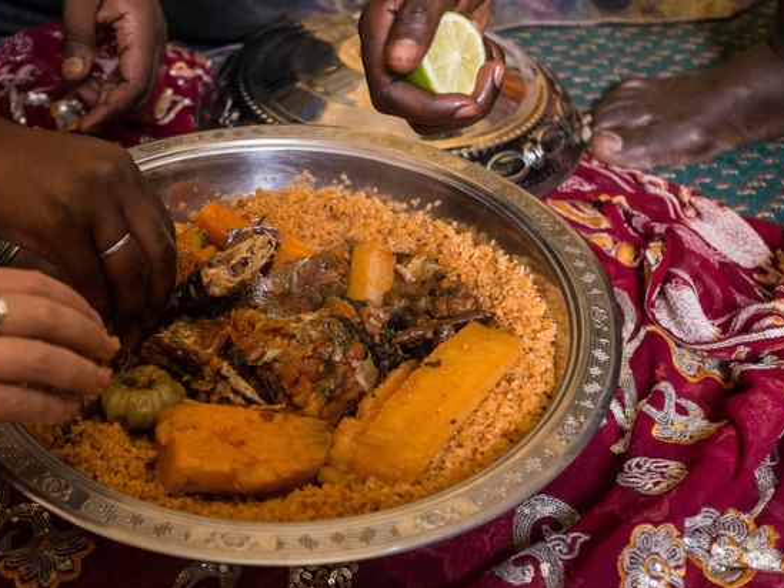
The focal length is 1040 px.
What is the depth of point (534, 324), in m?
0.765
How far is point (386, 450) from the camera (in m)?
0.675
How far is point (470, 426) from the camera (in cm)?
70.5
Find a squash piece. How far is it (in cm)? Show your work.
Position in the image: (237, 448)
Edge pixels: (156, 448), (329, 450)
Span in the image = sqrt((329 - 156)**2 + (450 - 448)**2) = 173 px
Physical span ~ 11.1 cm
Depth = focal length * physical span / span in the image = 1040 * 11.1 / 173 = 66.7 cm
